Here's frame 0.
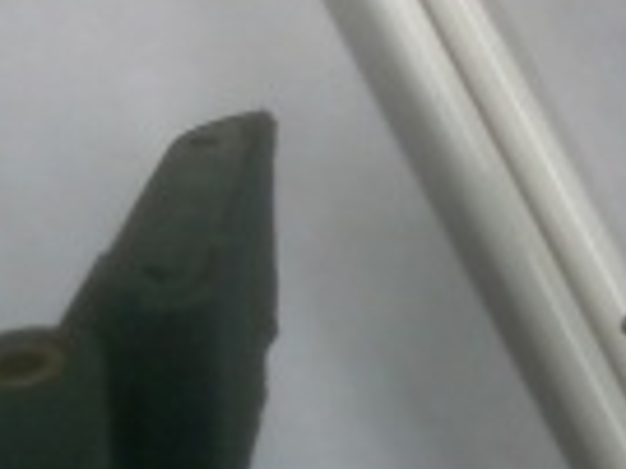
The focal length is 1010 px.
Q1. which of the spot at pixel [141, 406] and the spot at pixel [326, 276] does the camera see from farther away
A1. the spot at pixel [326, 276]

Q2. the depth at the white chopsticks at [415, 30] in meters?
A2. 0.14 m

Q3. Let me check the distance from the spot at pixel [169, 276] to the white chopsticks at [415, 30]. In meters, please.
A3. 0.08 m

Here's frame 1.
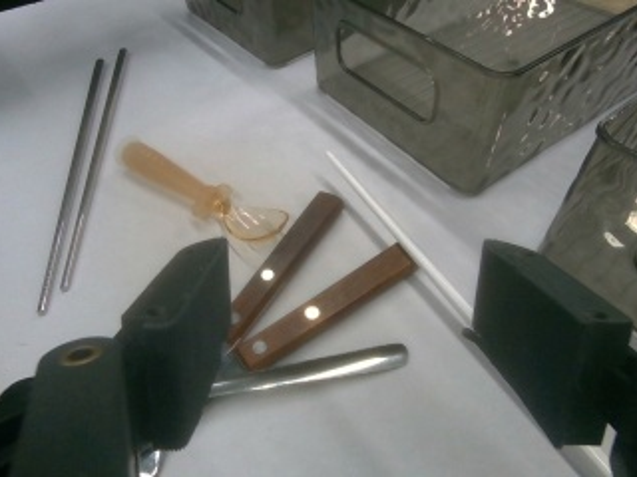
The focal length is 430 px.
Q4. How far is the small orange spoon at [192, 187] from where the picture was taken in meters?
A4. 0.25 m

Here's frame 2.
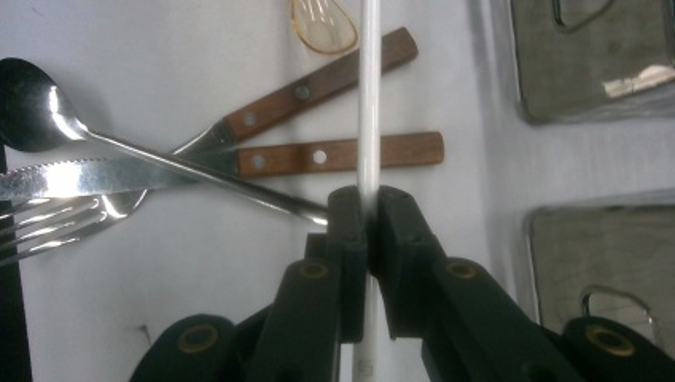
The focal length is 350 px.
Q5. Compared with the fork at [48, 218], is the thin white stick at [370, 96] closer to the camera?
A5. yes

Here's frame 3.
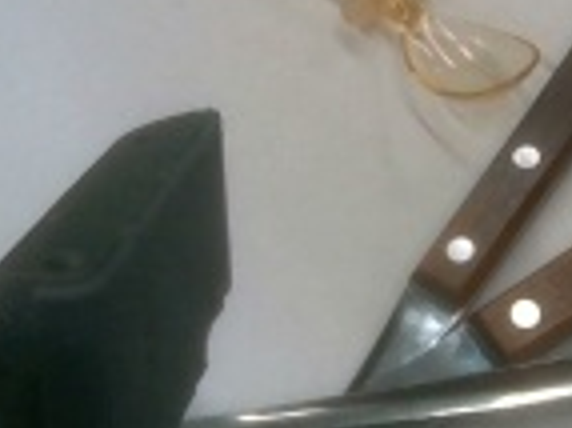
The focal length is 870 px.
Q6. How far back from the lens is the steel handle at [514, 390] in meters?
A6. 0.16 m

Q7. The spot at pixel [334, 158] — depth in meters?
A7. 0.21 m

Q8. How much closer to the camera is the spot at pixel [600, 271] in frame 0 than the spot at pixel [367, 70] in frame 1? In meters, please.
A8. 0.11 m

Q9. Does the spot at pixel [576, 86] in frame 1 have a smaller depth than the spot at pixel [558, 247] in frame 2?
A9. no

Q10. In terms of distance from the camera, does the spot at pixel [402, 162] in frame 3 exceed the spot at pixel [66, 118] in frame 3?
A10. no

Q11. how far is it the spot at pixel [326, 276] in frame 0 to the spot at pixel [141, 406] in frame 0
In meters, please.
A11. 0.07 m

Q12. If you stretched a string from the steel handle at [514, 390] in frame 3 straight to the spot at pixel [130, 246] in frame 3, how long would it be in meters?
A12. 0.11 m

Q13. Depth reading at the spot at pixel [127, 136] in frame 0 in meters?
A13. 0.14 m

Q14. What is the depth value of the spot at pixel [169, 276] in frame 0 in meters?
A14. 0.07 m

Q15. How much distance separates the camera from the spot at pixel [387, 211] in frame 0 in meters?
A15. 0.14 m

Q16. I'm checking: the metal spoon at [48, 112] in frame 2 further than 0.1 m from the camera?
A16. yes

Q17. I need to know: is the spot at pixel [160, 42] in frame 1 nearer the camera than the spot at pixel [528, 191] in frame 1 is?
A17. no

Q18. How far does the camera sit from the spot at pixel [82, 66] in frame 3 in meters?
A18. 0.25 m

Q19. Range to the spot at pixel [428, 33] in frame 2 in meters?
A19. 0.18 m

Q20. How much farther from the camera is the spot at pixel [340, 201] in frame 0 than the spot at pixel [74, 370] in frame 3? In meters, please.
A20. 0.07 m

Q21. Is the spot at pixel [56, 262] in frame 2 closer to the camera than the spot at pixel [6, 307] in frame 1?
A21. yes

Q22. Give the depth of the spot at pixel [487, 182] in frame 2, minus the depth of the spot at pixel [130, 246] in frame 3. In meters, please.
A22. 0.11 m

